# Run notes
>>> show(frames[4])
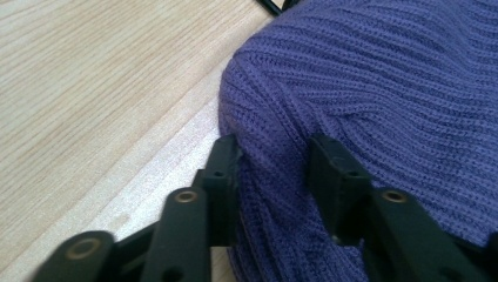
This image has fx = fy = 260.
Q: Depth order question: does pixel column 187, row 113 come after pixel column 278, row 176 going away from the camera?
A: Yes
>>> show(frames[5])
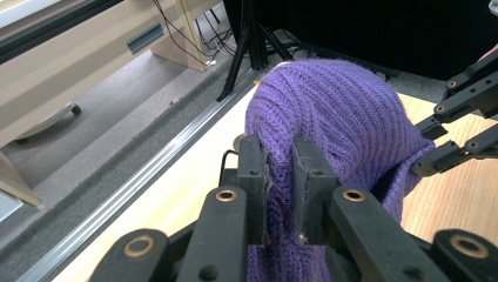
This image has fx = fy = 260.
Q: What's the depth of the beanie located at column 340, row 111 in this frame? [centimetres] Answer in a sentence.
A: From the viewpoint of this photo, the beanie located at column 340, row 111 is 12.7 cm away.
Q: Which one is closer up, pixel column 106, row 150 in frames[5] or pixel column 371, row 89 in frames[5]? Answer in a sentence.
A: Looking at pixel column 106, row 150 in frames[5] and pixel column 371, row 89 in frames[5], the camera sits closer to pixel column 371, row 89 in frames[5].
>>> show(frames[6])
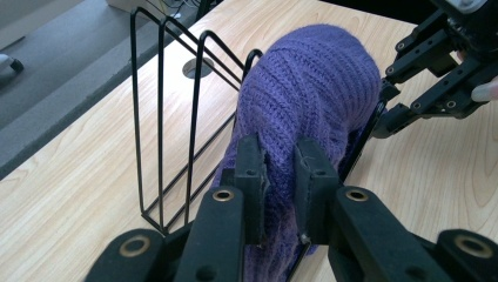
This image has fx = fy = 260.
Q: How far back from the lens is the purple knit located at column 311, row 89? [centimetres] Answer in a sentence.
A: The depth of the purple knit located at column 311, row 89 is 10.3 cm.
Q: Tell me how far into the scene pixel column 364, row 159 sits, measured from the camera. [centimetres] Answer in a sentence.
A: The distance from the camera to pixel column 364, row 159 is 27.9 cm.
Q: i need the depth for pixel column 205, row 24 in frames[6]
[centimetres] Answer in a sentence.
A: The z-distance from the camera to pixel column 205, row 24 in frames[6] is 44.6 cm.
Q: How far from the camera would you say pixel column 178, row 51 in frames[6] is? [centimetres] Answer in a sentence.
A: The camera is separated from pixel column 178, row 51 in frames[6] by 41.4 cm.
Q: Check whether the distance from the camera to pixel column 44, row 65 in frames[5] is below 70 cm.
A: No
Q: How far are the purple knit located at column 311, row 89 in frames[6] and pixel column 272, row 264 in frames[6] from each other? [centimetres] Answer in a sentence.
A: The purple knit located at column 311, row 89 in frames[6] and pixel column 272, row 264 in frames[6] are 7.1 cm apart.
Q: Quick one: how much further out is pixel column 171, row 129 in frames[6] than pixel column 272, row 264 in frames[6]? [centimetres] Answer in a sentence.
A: The camera's distance to pixel column 171, row 129 in frames[6] is greater than its distance to pixel column 272, row 264 in frames[6] by 22.9 cm.
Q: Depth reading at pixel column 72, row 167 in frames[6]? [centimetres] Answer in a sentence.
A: Measured from the camera, pixel column 72, row 167 in frames[6] is 30.8 cm away.
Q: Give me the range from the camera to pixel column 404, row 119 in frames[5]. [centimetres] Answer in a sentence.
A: Pixel column 404, row 119 in frames[5] sits 16.4 cm from the camera.
